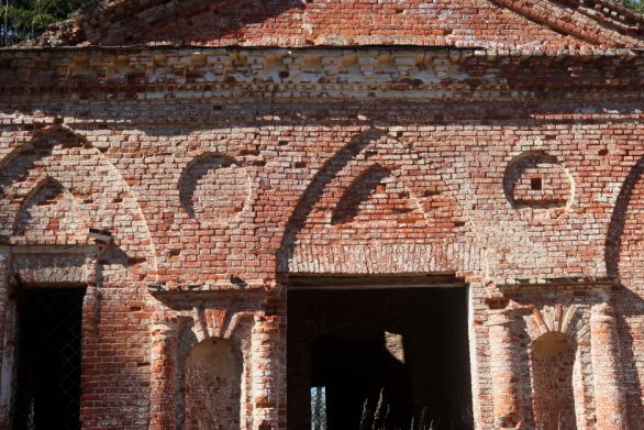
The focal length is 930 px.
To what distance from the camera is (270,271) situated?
30.8 ft

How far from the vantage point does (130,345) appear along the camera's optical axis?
9204mm

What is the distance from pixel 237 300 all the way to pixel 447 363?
4.20m

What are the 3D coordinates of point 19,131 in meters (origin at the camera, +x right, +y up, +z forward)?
(-3.13, 0.86, 9.66)

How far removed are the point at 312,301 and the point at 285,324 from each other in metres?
4.32

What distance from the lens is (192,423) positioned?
9.10 metres

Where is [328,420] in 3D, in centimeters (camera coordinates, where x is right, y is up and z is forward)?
(11, -368, 1658)

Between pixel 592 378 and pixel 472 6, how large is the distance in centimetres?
426

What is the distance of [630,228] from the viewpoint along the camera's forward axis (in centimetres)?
975

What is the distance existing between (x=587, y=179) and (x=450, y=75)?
5.98 ft

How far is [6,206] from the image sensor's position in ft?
31.3

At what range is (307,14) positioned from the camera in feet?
33.9

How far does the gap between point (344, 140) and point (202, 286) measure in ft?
6.97

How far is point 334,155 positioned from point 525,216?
6.89 ft

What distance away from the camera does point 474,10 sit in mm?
10410

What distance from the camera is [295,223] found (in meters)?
9.59

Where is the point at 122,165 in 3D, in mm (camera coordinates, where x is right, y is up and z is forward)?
(-2062, 510, 9640)

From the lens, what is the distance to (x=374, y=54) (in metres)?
9.77
